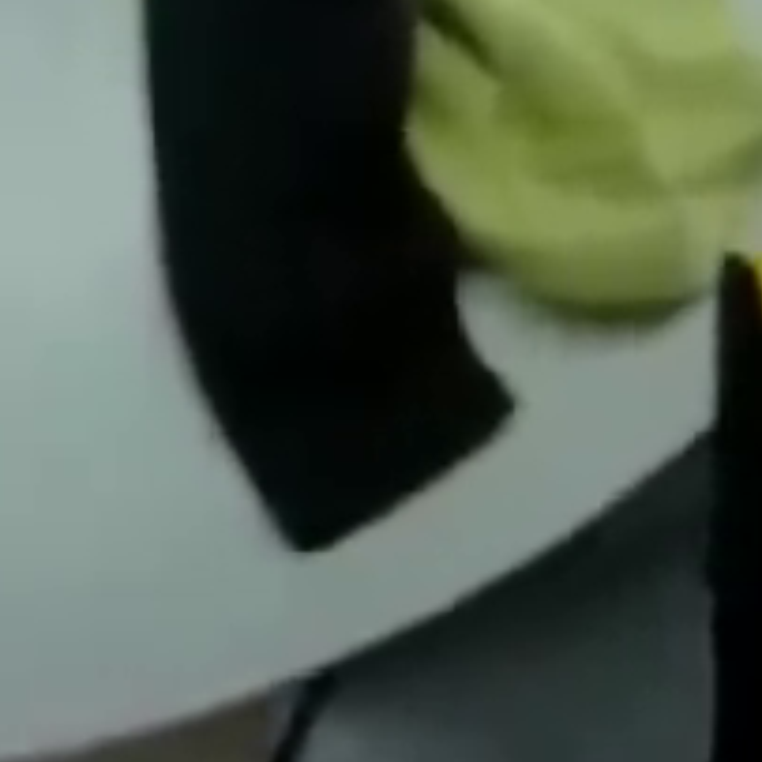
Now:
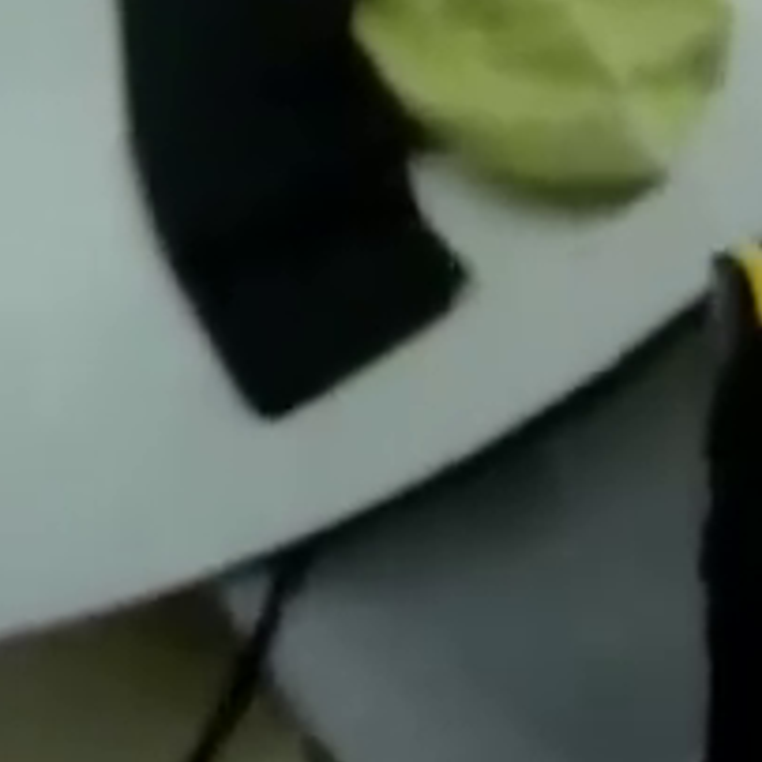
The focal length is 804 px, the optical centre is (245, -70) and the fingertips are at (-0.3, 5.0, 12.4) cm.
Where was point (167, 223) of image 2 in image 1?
[193, 328]
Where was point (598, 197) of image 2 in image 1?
[645, 314]
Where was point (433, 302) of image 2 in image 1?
[476, 431]
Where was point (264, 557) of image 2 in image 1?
[290, 685]
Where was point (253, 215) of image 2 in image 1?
[287, 322]
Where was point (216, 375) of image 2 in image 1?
[246, 503]
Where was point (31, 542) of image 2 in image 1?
[52, 667]
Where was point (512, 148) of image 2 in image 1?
[560, 260]
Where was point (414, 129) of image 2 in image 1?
[462, 244]
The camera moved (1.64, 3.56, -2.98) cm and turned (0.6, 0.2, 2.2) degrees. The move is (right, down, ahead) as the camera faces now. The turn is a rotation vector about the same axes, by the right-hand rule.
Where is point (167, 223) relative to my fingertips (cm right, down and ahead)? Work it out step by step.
Match in image 1: (193, 328)
Lens distortion: too large to triangulate
Depth ≈ 25.2 cm
Right of the camera ≈ -2.6 cm
Down from the camera ≈ 9.7 cm
From the fingertips = (right, down, depth) − fingertips = (-2.6, 9.7, 25.2) − (-0.3, 5.0, 12.4) = (-2.3, 4.7, 12.8) cm
Would closing now pinch that exact spot? no
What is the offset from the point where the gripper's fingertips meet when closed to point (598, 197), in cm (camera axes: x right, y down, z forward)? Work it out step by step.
Match in image 1: (645, 314)
Lens distortion: too large to triangulate
Depth ≈ 28.1 cm
Right of the camera ≈ 13.9 cm
Down from the camera ≈ 10.5 cm
From the fingertips = (right, down, depth) − fingertips = (13.9, 10.5, 28.1) − (-0.3, 5.0, 12.4) = (14.2, 5.5, 15.7) cm
Would closing now pinch that exact spot? no
